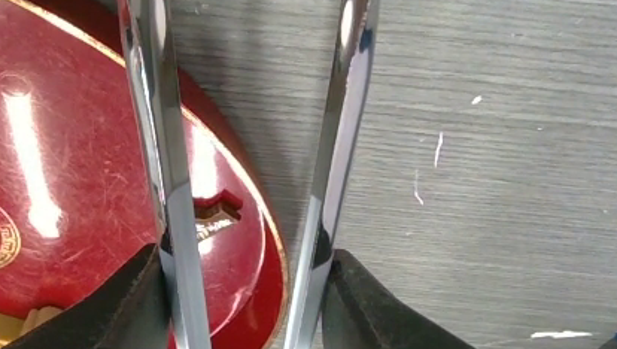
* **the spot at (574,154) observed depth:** 235 mm
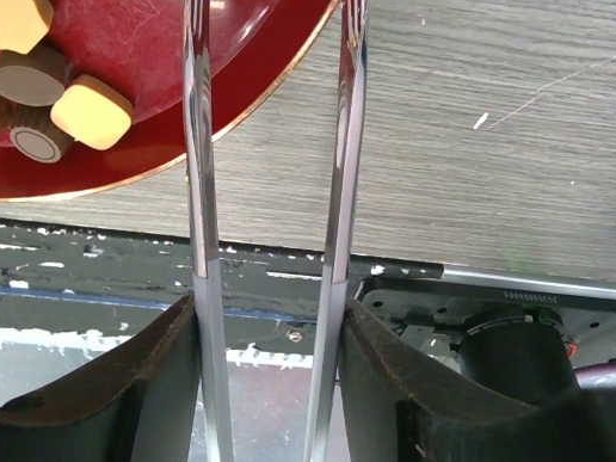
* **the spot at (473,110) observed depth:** 220 mm
